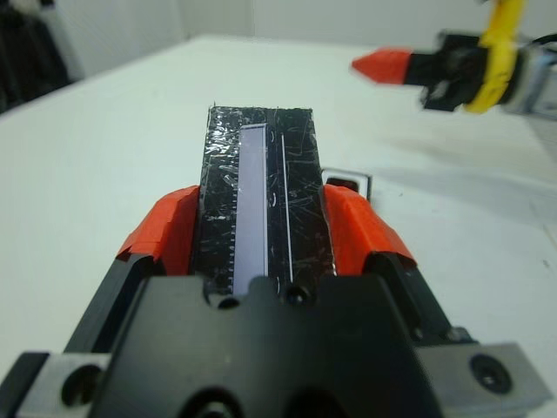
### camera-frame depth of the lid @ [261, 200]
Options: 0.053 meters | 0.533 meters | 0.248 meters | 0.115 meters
0.115 meters

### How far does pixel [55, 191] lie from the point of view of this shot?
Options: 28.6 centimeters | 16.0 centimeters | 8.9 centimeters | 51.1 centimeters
28.6 centimeters

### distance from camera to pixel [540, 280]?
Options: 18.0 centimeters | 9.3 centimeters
18.0 centimeters

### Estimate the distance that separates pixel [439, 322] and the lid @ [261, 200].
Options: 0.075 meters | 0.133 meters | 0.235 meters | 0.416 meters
0.075 meters

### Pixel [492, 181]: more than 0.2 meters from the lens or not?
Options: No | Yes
Yes

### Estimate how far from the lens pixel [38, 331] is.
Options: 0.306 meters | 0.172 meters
0.172 meters

